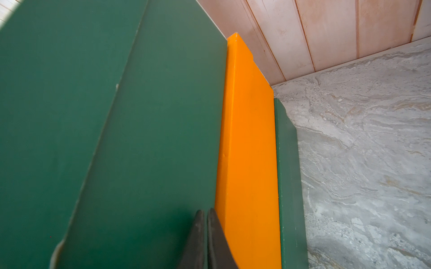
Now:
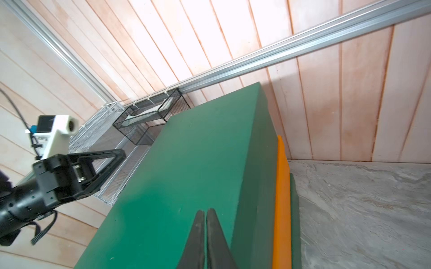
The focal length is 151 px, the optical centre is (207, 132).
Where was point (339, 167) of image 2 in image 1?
[355, 68]
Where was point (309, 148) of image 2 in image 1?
[307, 54]
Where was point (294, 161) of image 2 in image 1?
[289, 82]
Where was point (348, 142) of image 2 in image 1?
[371, 18]
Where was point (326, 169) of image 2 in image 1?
[335, 78]
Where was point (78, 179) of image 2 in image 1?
out of view
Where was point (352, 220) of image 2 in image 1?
[378, 141]
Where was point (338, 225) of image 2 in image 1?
[354, 153]
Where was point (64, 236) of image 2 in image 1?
hidden
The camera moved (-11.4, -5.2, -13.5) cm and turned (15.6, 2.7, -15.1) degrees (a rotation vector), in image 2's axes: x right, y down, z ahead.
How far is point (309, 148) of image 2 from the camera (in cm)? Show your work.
In image 1: (307, 54)
Lens distortion: small, but non-square pixels can throw off triangulation
Estimated depth ~ 50.2 cm
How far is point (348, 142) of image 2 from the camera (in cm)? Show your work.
In image 1: (371, 18)
Lens distortion: small, but non-square pixels can throw off triangulation
Estimated depth ~ 43.0 cm
